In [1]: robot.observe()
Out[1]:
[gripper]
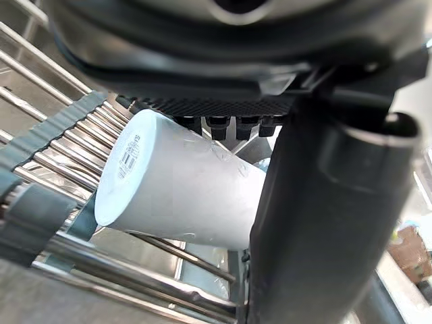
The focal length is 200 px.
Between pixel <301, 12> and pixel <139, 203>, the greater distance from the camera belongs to pixel <139, 203>.
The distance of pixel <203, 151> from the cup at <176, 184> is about 2.4 cm.
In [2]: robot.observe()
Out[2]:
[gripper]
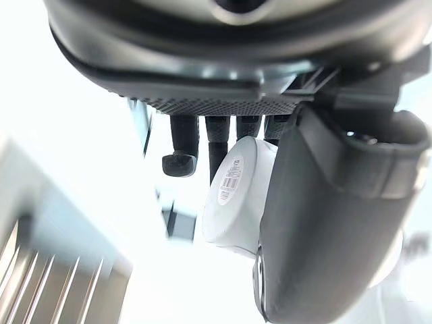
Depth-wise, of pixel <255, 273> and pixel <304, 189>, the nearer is pixel <304, 189>.
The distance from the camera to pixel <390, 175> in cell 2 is 4.2 cm.
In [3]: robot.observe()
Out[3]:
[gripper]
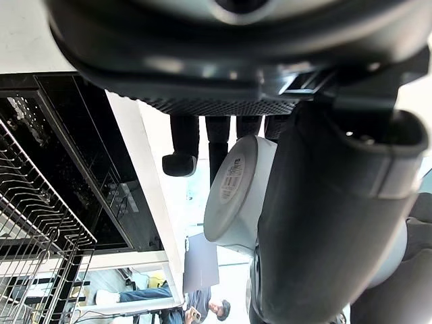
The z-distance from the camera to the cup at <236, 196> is 9.2 cm.
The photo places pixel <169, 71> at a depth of 5.1 cm.
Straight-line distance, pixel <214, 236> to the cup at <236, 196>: 2.4 cm.
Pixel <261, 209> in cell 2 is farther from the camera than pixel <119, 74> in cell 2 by 3.6 cm.
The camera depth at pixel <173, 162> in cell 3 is 12.4 cm.
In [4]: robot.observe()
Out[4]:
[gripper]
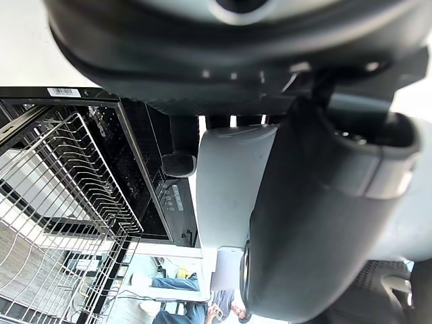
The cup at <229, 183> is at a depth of 9.0 cm.
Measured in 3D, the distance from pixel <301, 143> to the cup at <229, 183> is 4.4 cm.
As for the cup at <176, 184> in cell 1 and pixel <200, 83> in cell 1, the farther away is the cup at <176, 184> in cell 1.
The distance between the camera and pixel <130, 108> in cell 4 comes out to 38.7 cm.
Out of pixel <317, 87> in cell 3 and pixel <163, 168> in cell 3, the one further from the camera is pixel <163, 168> in cell 3.
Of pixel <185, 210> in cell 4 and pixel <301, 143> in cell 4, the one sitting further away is pixel <185, 210> in cell 4.
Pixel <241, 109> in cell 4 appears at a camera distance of 7.8 cm.
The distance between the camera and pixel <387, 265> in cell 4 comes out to 12.0 cm.
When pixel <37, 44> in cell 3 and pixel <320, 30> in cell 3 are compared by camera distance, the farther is pixel <37, 44> in cell 3.
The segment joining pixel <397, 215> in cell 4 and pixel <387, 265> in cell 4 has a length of 5.4 cm.
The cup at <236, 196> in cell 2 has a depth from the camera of 9.2 cm.
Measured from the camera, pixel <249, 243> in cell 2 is 8.9 cm away.
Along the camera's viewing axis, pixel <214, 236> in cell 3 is 9.8 cm out.
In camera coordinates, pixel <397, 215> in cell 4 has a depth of 8.7 cm.
